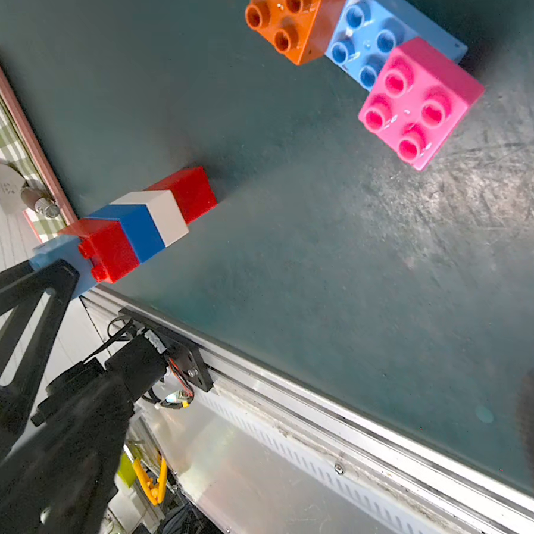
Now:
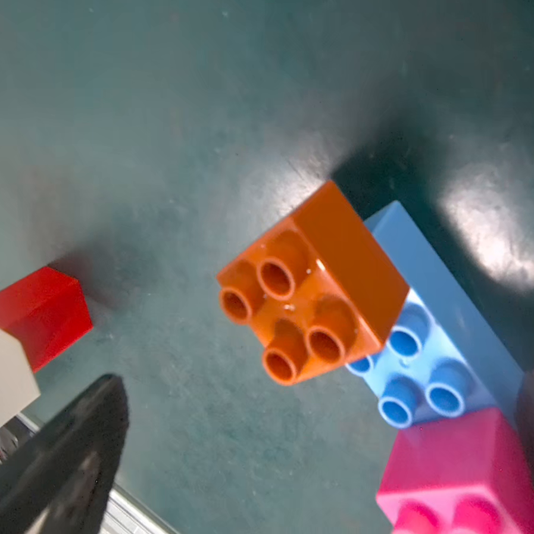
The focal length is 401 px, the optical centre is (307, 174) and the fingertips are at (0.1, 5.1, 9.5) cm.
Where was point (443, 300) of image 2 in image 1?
out of view
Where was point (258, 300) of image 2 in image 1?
[266, 11]
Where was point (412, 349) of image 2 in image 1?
[362, 20]
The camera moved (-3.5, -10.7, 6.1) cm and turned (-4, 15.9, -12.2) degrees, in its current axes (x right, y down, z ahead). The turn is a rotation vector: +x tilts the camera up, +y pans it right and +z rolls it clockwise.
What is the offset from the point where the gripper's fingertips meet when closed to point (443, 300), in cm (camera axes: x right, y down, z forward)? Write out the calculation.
Same point in image 1: out of view, so can't triangulate
Estimated depth ≈ 10.3 cm
Right of the camera ≈ 3.5 cm
Down from the camera ≈ 3.0 cm
Offset = (right, down, depth) - fingertips = (3.5, 3.0, 10.3) - (0.1, 5.1, 9.5) = (3.4, -2.1, 0.8) cm
Between the fingers? no
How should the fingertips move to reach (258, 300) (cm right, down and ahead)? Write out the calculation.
Same point in image 1: (266, 11)
Lens distortion: small, but non-square pixels can throw off triangulation
Estimated depth ≈ 9.2 cm
Right of the camera ≈ -1.1 cm
Down from the camera ≈ 2.7 cm
Offset = (right, down, depth) - fingertips = (-1.1, 2.7, 9.2) - (0.1, 5.1, 9.5) = (-1.2, -2.4, -0.3) cm
Between the fingers? no
